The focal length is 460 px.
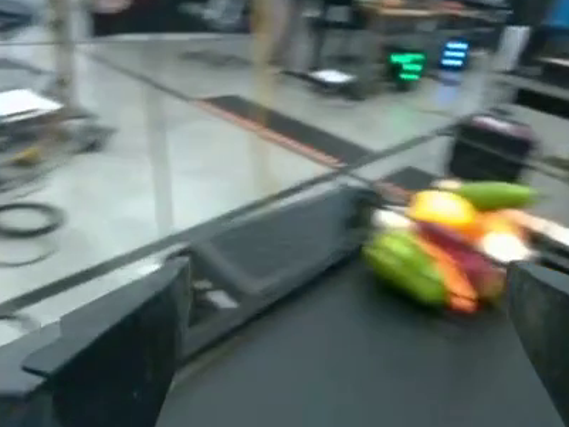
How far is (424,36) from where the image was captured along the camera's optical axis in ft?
16.68

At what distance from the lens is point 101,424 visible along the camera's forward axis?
7.2cm

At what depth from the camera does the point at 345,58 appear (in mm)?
4939

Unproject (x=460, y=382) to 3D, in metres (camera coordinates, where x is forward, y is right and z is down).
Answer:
(0.428, 0.167, 0.160)

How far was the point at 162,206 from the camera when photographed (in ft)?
7.52

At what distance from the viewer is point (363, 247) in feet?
1.96

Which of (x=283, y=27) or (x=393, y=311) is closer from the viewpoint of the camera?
(x=393, y=311)

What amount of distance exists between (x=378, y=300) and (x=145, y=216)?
1840mm

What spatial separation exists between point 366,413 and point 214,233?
30.69 inches

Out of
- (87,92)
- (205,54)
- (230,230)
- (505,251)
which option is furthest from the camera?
(205,54)

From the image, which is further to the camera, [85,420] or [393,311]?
[393,311]

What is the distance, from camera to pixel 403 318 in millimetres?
498

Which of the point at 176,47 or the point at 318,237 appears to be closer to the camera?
the point at 318,237

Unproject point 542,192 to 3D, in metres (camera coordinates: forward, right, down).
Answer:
(2.995, 1.733, -0.142)

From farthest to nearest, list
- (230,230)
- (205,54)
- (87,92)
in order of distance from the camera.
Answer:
1. (205,54)
2. (87,92)
3. (230,230)

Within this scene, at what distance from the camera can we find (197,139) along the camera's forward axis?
10.112 feet

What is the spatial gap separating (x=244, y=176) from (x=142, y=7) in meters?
3.16

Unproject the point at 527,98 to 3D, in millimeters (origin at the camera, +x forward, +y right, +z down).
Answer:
(1149, 624, -296)

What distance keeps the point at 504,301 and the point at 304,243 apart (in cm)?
62.1

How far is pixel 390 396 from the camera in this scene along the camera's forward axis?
0.40 m

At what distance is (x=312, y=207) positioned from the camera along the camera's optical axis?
4.209ft

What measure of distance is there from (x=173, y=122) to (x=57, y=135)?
77.9 centimetres

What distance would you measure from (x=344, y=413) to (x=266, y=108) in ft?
11.95
